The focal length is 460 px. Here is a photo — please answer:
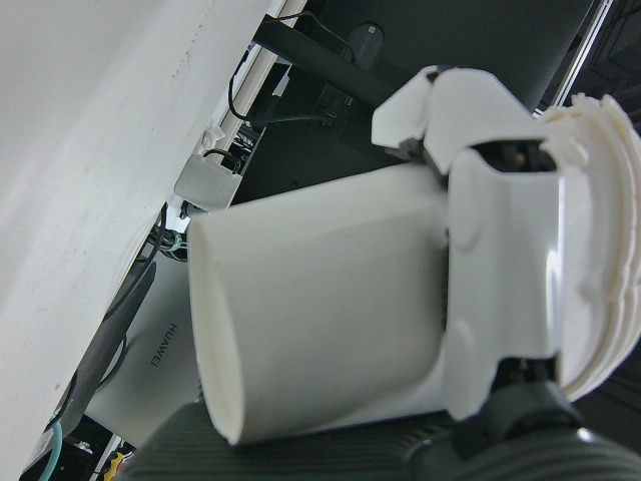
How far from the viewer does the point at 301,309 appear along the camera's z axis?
102 millimetres

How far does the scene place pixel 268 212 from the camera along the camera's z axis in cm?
11.3

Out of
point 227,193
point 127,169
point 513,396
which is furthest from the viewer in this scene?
point 227,193

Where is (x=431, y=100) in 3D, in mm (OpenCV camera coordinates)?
(27, -35, 115)

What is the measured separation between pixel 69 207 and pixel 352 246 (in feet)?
0.60

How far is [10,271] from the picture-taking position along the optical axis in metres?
0.20

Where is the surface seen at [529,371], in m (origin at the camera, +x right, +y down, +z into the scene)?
(0.042, 0.026, 0.093)

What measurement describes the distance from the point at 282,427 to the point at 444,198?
0.07m

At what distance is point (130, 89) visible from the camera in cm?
23.1

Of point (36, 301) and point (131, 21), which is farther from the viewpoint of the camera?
point (36, 301)

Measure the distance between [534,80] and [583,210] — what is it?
584 millimetres

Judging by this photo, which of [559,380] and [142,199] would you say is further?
[142,199]

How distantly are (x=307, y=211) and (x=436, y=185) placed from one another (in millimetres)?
31

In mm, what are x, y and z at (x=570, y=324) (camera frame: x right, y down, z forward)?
(65, 21, 122)

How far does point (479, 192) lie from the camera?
9.3 cm

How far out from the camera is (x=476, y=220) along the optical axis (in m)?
0.09

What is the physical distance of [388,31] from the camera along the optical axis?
0.62 metres

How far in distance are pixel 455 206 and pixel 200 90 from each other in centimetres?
29.1

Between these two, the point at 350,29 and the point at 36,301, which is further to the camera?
the point at 350,29

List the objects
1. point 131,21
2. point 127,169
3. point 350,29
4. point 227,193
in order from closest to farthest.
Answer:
1. point 131,21
2. point 127,169
3. point 350,29
4. point 227,193

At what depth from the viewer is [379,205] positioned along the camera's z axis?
0.11 metres

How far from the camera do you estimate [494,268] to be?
0.09 metres

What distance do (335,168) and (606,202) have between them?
0.53 metres
